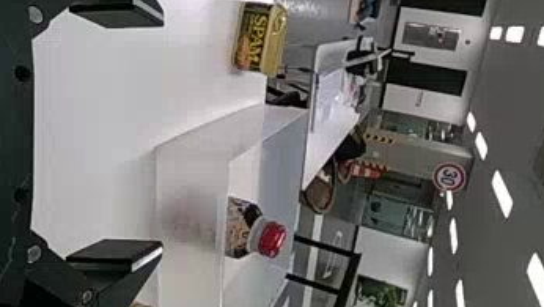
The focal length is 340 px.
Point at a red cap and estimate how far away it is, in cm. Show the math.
Pixel: (274, 235)
Edges: (267, 255), (278, 223)
Span in pixels = √((278 - 267)² + (255 - 223)²) = 34 px
Real span ≈ 3.5 cm
Depth = focal length · real span / span in pixels = 340 · 3.5 / 34 = 35.0 cm
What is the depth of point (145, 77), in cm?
32.6
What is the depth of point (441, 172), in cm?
501.0
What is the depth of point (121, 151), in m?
0.321
